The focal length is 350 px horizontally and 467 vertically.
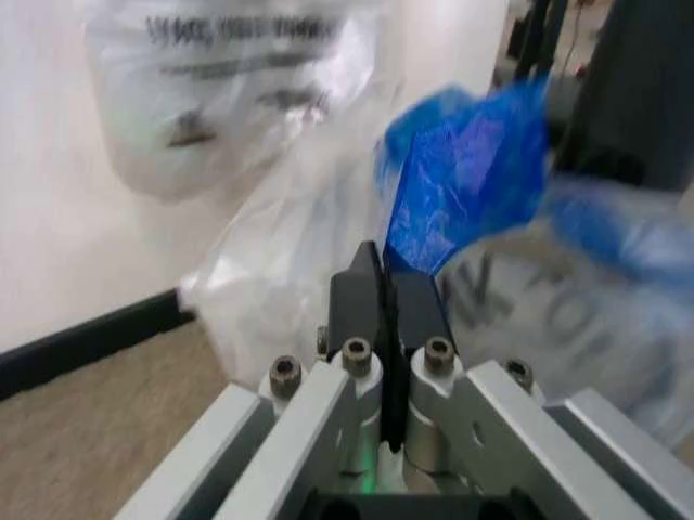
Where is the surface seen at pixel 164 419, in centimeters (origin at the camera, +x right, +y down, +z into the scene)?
(-22.5, 14.7, 43.7)

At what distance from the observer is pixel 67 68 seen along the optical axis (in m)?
0.30

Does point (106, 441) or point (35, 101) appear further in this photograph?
point (106, 441)

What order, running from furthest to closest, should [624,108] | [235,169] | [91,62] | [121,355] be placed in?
[624,108] → [121,355] → [235,169] → [91,62]

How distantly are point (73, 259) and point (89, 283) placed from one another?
0.03 metres

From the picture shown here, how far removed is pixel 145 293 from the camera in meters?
0.44

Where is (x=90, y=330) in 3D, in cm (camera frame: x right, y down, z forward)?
(-32.8, 6.6, 45.1)

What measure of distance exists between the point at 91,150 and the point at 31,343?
8.71 inches

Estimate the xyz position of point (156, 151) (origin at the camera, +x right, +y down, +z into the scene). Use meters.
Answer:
(-0.176, -0.079, 0.328)

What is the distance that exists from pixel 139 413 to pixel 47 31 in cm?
32.2

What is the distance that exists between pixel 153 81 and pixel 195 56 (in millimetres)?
42

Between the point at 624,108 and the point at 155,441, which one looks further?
the point at 624,108

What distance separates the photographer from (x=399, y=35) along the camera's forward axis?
50.1 centimetres

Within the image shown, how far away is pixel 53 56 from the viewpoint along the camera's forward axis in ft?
0.97

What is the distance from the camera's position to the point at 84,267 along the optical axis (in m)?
0.38

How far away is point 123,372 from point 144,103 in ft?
0.97

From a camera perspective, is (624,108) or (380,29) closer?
(380,29)

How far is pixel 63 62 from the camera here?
0.984 ft

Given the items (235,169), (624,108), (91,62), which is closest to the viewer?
(91,62)

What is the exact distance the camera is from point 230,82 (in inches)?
13.85

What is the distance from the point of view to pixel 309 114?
1.442 ft

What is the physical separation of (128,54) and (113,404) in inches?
12.74

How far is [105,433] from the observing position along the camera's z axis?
419 mm
